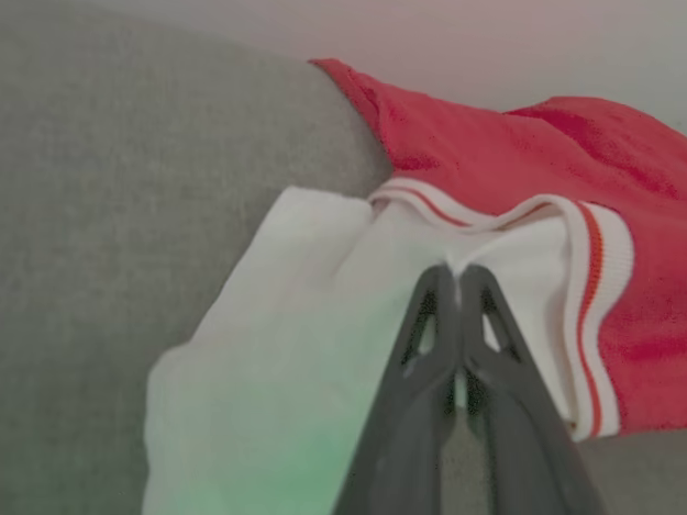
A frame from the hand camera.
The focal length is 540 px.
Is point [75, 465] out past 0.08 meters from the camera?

yes

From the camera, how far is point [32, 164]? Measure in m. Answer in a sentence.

The camera sees point [32, 164] at a depth of 0.202 meters.

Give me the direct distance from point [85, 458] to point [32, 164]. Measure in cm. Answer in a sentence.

In the real scene, point [85, 458] and point [32, 164] are separated by 10.1 centimeters, point to point.

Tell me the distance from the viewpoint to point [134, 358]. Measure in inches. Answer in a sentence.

Relative to the camera, point [134, 358] sits at a depth of 7.1 inches.

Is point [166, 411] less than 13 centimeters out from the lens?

no

